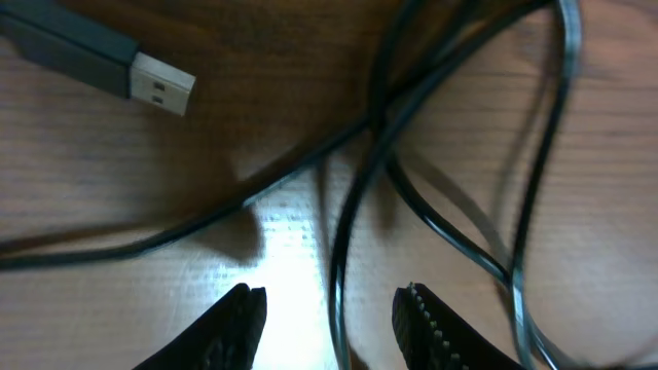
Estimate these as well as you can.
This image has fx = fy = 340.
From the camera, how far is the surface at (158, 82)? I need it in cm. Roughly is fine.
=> approximately 7 cm
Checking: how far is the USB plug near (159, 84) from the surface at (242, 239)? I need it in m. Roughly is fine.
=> approximately 0.05 m
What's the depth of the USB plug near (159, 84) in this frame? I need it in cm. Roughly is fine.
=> approximately 7 cm
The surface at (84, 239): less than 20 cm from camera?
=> yes
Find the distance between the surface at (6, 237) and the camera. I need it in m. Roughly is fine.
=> approximately 0.09 m
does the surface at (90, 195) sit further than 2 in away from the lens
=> yes
